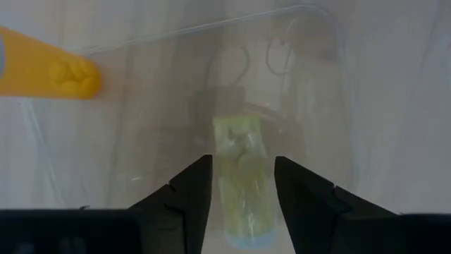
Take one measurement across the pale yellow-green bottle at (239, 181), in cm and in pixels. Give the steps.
True size: about 2.7 cm
Edges: (218, 185), (266, 178)
Apparent size = sqrt((266 - 218)^2 + (185 - 178)^2) = 49 px
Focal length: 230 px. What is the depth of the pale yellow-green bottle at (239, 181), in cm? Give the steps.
Distance from the camera = focal length * true size / apparent size = 230 * 2.7 / 49 = 12.7 cm
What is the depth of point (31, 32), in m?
0.112
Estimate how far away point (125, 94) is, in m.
0.118
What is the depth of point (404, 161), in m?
0.133
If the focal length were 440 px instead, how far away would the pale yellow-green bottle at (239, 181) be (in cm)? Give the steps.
Distance from the camera = focal length * true size / apparent size = 440 * 2.7 / 49 = 24.2 cm
